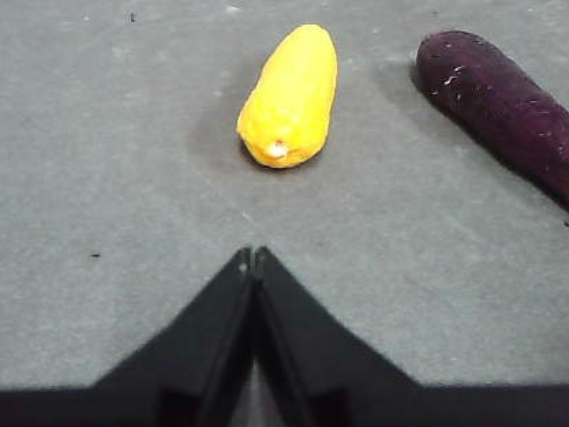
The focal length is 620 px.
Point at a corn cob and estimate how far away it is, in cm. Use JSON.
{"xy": [291, 97], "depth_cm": 30.7}
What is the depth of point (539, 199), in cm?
30.4
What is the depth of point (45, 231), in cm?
27.9
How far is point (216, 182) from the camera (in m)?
0.310
